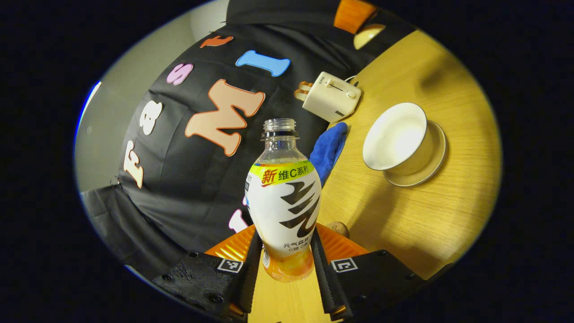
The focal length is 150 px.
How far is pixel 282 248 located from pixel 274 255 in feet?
0.06

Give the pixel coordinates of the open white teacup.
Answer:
(397, 137)

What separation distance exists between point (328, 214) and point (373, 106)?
316 mm

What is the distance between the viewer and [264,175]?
0.267ft

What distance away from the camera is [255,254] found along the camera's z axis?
8.7cm

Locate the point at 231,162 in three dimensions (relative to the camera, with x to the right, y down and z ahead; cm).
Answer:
(-25.1, -1.8, 62.6)

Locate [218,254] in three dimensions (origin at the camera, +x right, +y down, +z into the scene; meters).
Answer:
(-0.047, 0.071, 0.074)

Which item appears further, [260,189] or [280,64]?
[280,64]

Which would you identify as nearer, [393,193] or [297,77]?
[393,193]

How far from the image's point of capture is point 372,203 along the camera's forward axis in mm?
163

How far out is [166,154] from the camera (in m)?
0.56

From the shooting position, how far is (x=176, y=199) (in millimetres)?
585

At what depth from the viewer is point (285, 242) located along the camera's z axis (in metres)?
0.09

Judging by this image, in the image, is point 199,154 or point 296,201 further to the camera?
point 199,154

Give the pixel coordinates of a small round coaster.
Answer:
[337, 229]

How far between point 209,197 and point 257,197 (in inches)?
26.25

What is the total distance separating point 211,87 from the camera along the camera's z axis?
0.57 metres

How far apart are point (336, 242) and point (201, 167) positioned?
0.69 meters

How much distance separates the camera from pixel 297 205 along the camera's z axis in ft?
0.26

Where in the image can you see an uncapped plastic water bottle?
(283,198)
